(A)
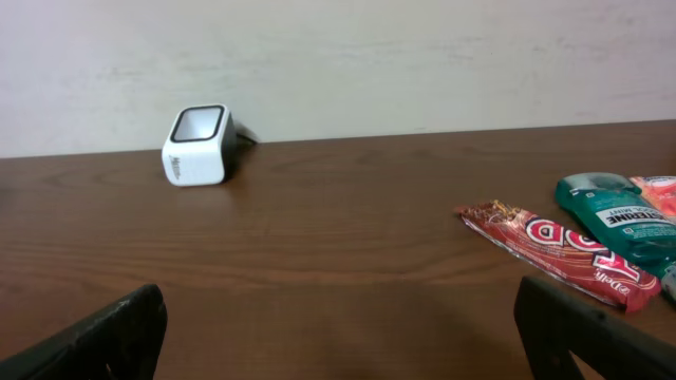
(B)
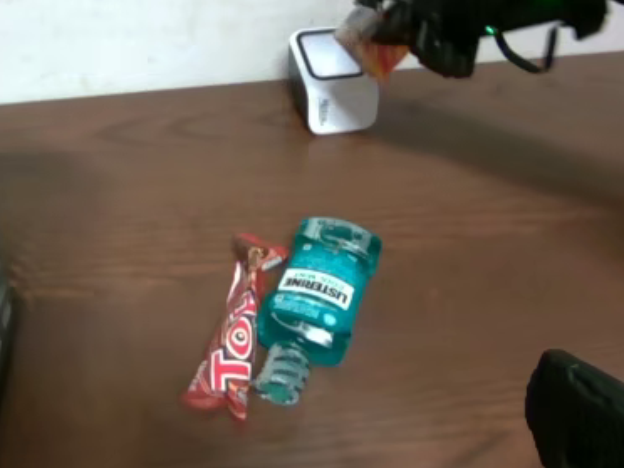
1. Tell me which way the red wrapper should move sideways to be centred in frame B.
Right
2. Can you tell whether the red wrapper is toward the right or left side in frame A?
Right
